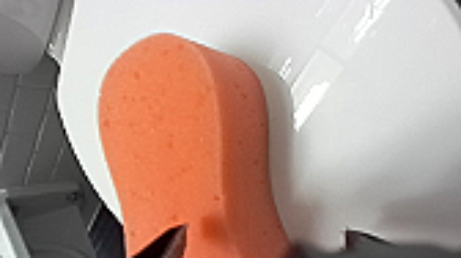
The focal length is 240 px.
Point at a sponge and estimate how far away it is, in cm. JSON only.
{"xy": [185, 144], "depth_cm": 14.0}
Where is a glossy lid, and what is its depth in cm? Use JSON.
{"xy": [385, 130], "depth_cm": 13.2}
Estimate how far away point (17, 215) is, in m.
0.824
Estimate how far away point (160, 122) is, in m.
0.149
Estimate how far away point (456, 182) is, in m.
0.117
